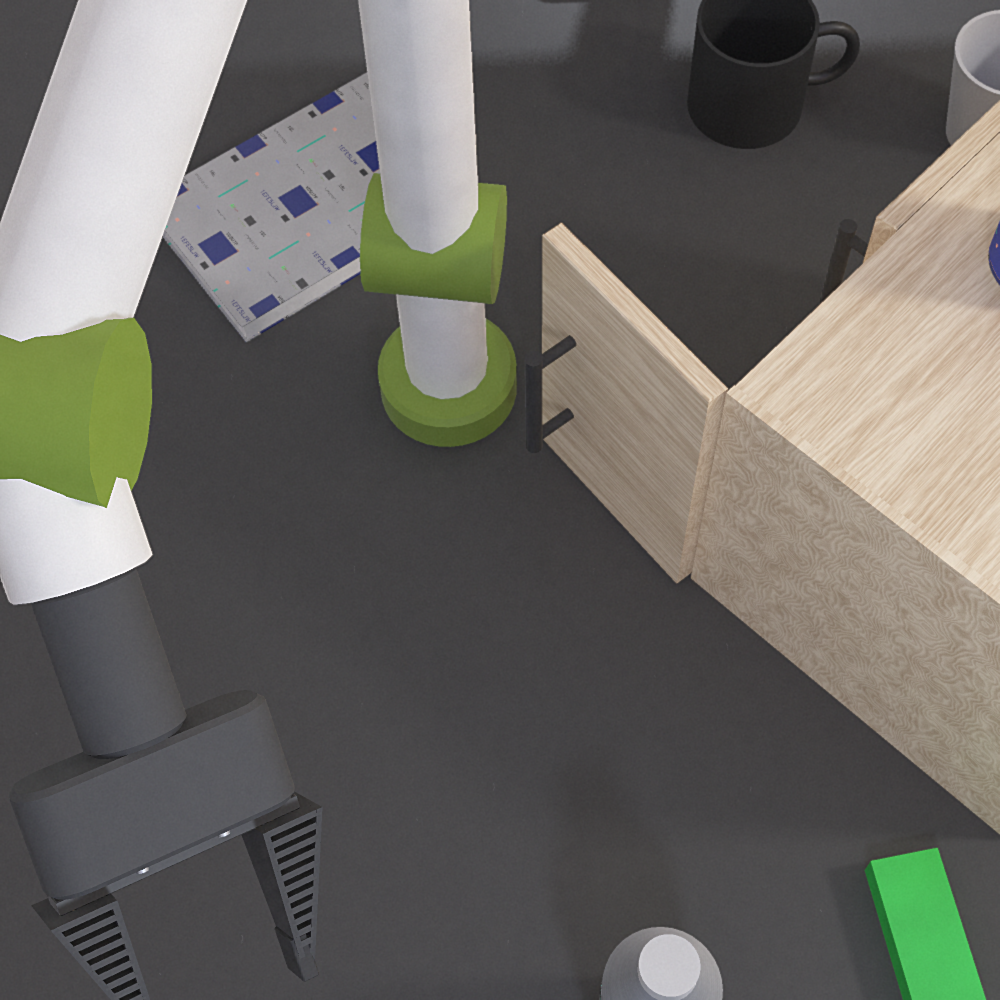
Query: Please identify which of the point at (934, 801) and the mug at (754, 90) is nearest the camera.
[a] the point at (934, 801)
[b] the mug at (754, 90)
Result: a
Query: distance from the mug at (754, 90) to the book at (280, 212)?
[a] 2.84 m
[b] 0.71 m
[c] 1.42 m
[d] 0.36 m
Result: d
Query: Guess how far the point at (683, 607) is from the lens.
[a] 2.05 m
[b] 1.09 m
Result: b
